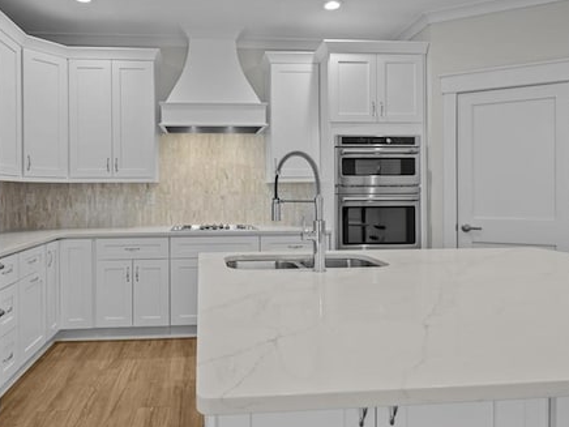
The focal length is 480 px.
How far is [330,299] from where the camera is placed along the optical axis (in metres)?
1.28

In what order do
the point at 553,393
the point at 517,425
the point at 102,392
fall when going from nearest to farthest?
1. the point at 553,393
2. the point at 517,425
3. the point at 102,392

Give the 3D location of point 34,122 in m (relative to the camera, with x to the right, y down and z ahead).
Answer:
(-1.94, -0.71, 3.53)

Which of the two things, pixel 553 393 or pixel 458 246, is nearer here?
pixel 553 393

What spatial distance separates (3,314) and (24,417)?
558mm

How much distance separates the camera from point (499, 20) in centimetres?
392

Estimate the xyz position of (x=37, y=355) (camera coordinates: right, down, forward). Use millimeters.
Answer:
(-1765, 1018, 3271)

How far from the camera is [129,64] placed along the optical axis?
395cm

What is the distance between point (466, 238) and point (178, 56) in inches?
118

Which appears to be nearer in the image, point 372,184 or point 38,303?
point 38,303

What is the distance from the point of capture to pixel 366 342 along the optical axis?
928 millimetres

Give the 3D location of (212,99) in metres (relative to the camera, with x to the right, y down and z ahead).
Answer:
(-0.63, -0.98, 4.09)

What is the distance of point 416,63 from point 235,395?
13.0 feet

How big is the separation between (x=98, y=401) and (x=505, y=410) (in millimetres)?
2356

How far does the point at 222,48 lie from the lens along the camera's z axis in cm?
420

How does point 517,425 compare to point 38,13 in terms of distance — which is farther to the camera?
point 38,13

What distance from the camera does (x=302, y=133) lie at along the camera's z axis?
4.29 m

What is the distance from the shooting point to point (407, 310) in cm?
119

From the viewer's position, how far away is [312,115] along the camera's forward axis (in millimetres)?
4296

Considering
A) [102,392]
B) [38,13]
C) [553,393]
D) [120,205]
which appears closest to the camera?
[553,393]

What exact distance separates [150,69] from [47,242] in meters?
1.69

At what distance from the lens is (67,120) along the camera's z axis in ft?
12.5

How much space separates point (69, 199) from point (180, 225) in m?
1.05
